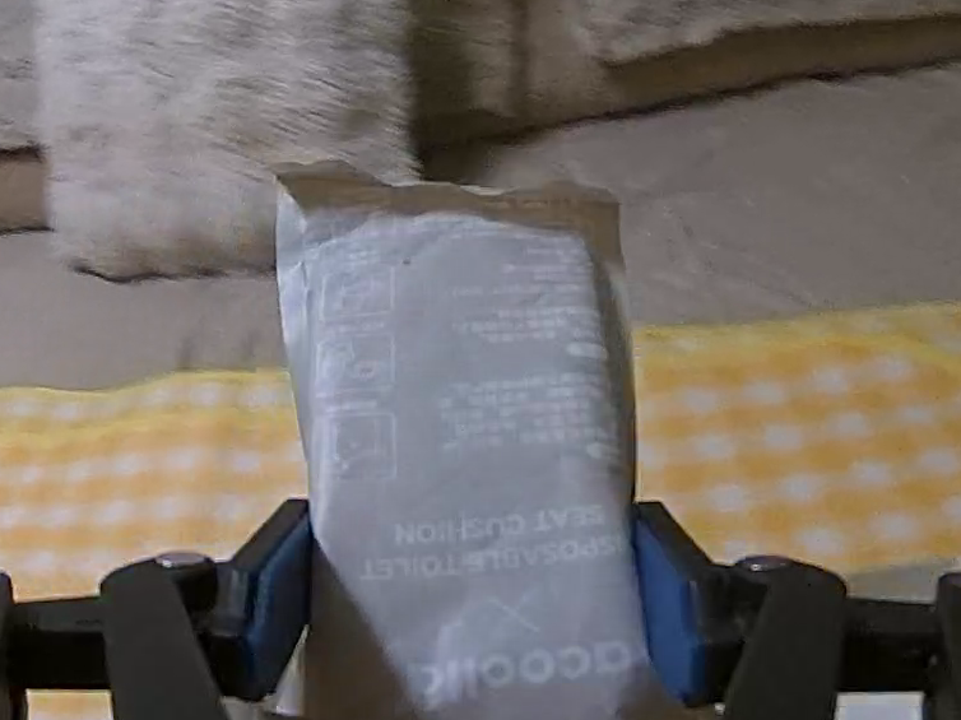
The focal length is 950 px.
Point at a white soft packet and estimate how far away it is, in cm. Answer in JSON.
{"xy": [456, 342], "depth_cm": 13.8}
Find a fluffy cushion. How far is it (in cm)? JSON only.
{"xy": [222, 1], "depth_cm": 71.9}
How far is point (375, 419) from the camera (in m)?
0.13
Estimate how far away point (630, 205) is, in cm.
74.6
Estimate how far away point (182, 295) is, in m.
0.74
